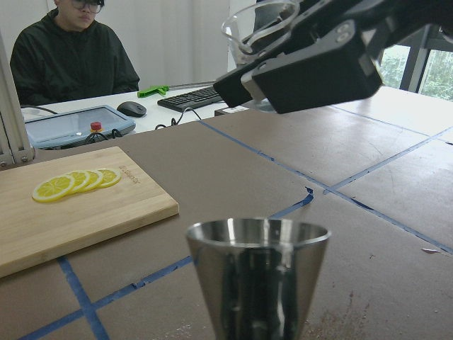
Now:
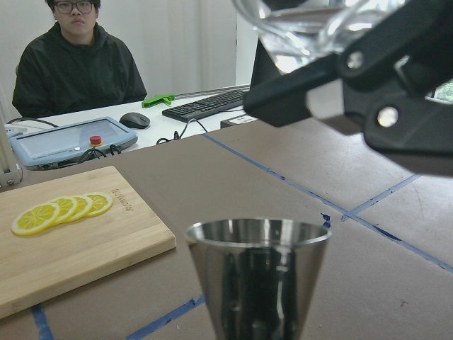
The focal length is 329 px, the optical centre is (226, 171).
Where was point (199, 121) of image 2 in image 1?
[194, 110]
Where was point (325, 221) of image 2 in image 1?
[309, 193]
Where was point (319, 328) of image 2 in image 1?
hidden
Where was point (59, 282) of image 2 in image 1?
[80, 237]
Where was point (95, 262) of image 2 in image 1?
[110, 222]
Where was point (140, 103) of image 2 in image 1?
[136, 93]
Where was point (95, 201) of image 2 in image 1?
[105, 175]
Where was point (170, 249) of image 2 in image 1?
[175, 215]
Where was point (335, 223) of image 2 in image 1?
[317, 196]
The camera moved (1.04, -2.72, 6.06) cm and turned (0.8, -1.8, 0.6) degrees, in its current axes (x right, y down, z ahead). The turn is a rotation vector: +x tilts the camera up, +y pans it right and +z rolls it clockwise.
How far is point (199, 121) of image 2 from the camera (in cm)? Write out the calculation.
Match in image 1: (194, 110)
Lens distortion: small
Without the rotation = (194, 110) rotated by (-0.8, 1.8, -0.6) degrees = (204, 115)
Parallax in y = 115 − 121 = -6 px, too small to triangulate
Estimated depth ≈ 116.9 cm
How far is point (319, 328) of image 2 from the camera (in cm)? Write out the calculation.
Match in image 1: hidden, so can't triangulate
Estimated depth ≈ 31.2 cm
